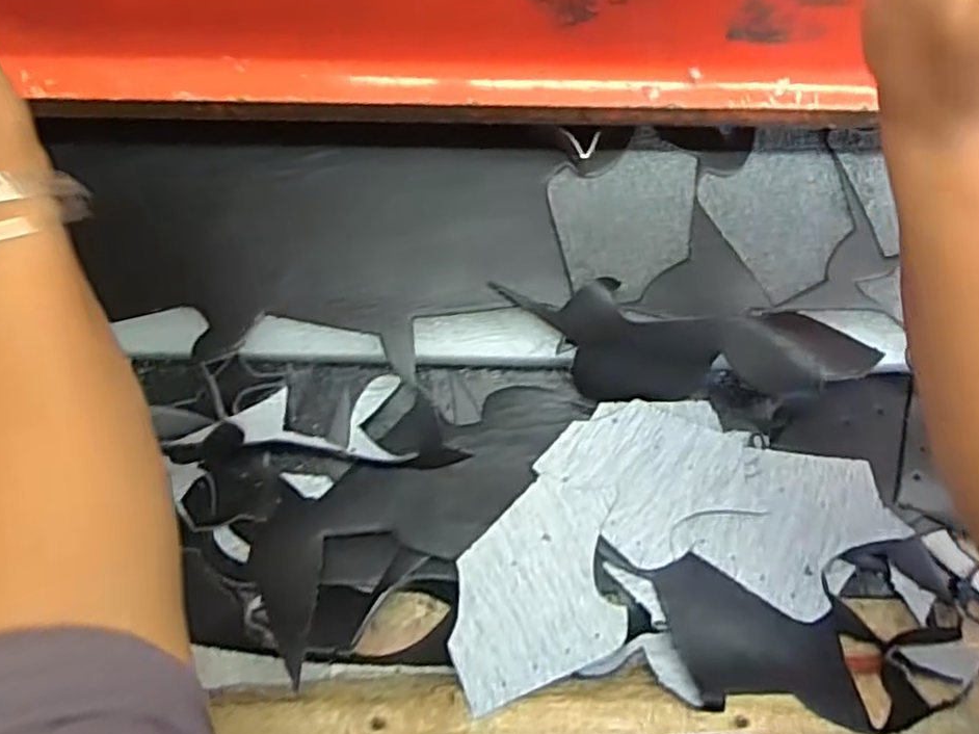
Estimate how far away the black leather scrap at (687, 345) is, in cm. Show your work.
Edges: (491, 283), (881, 357)
Actual size ~ 26.8 cm
Apparent size = sqrt((881 - 491)**2 + (357 - 283)**2) = 397 px
Focal length ~ 720 px
Distance = focal length * actual size / apparent size = 720 * 26.8 / 397 = 48.6 cm
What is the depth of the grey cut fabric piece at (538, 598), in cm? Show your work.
Edges: (538, 480), (538, 690)
Actual size ~ 12.6 cm
Apparent size = 690 - 480 = 210 px
Distance = focal length * actual size / apparent size = 720 * 12.6 / 210 = 43.2 cm
